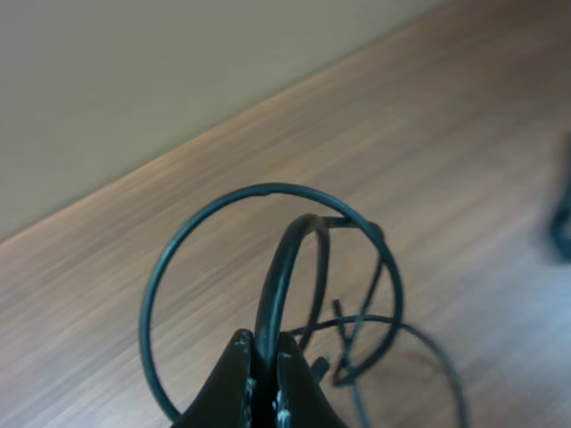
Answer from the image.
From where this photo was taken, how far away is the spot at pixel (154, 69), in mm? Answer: Its depth is about 479 millimetres.
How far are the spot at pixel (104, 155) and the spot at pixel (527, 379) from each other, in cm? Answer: roughly 54.3 centimetres
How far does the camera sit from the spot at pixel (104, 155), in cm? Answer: Close to 51.6 centimetres.
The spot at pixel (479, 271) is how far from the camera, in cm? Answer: Estimated at 41.2 centimetres.
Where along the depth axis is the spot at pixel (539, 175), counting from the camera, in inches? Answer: About 18.7 inches from the camera.
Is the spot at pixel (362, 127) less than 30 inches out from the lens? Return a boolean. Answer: True
